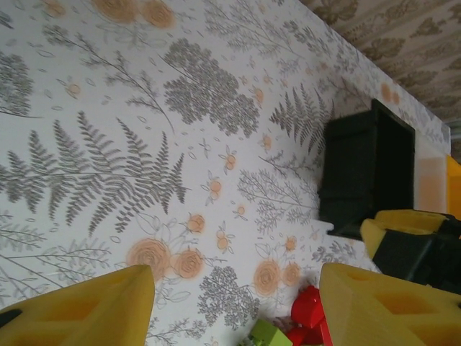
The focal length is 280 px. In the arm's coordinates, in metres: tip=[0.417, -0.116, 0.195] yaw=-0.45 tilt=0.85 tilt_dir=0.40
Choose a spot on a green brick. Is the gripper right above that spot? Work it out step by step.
Green brick: at (268, 335)
Where the gripper would land: (111, 240)
Gap right in the picture: about 0.156 m
Gap up in the picture: about -0.107 m
Picture right, in the arm's axes = (cos(yaw), sin(yaw)) = (cos(-0.45), sin(-0.45)) = (0.900, -0.435)
Picture up, in the arm's axes = (-sin(yaw), cos(yaw)) = (0.435, 0.900)
Move = gap right * picture right + gap up * picture up = 0.156 * (0.900, -0.435) + (-0.107) * (0.435, 0.900) = (0.094, -0.164) m
New position = tip + move = (0.417, -0.116) + (0.094, -0.164) = (0.511, -0.280) m
Length of the move = sqrt(0.094^2 + (-0.164)^2) = 0.189 m
Lined up (within 0.02 m)? 0.189 >= 0.02, so no
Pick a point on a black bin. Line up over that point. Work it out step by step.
Black bin: at (364, 169)
Where the gripper would land: (111, 240)
Gap right in the picture: about 0.273 m
Gap up in the picture: about 0.073 m
Picture right, in the arm's axes = (cos(yaw), sin(yaw)) = (cos(-0.45), sin(-0.45)) = (0.900, -0.435)
Picture up, in the arm's axes = (-sin(yaw), cos(yaw)) = (0.435, 0.900)
Move = gap right * picture right + gap up * picture up = 0.273 * (0.900, -0.435) + 0.073 * (0.435, 0.900) = (0.277, -0.053) m
New position = tip + move = (0.417, -0.116) + (0.277, -0.053) = (0.694, -0.169) m
Length of the move = sqrt(0.277^2 + (-0.053)^2) = 0.282 m
Lined up already (within 0.02 m)? 0.282 >= 0.02, so no
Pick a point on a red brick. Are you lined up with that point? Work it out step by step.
Red brick: at (310, 306)
Where the gripper would land: (111, 240)
Gap right in the picture: about 0.222 m
Gap up in the picture: about -0.089 m
Picture right, in the arm's axes = (cos(yaw), sin(yaw)) = (cos(-0.45), sin(-0.45)) = (0.900, -0.435)
Picture up, in the arm's axes = (-sin(yaw), cos(yaw)) = (0.435, 0.900)
Move = gap right * picture right + gap up * picture up = 0.222 * (0.900, -0.435) + (-0.089) * (0.435, 0.900) = (0.161, -0.177) m
New position = tip + move = (0.417, -0.116) + (0.161, -0.177) = (0.578, -0.293) m
Length of the move = sqrt(0.161^2 + (-0.177)^2) = 0.239 m
Lined up (within 0.02 m)? 0.239 >= 0.02, so no
